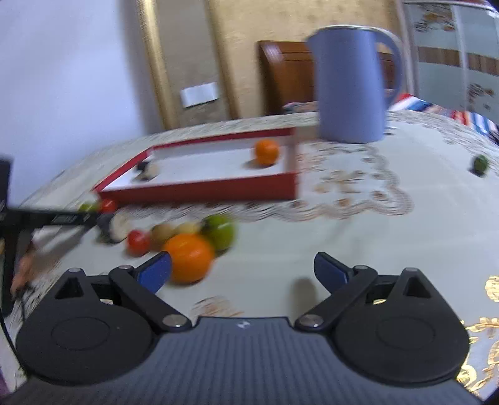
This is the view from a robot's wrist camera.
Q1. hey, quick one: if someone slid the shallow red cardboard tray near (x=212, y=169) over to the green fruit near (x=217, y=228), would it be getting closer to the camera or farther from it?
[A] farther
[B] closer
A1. [B] closer

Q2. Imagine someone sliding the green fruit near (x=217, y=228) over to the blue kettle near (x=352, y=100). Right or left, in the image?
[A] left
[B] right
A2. [B] right

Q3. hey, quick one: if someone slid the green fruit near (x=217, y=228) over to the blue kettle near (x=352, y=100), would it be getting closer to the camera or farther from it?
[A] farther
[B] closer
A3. [A] farther

